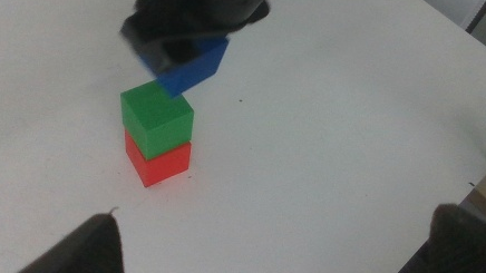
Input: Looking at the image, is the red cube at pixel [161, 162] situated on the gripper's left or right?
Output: The answer is left.
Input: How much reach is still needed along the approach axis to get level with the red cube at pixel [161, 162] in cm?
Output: The red cube at pixel [161, 162]: 34.8 centimetres.
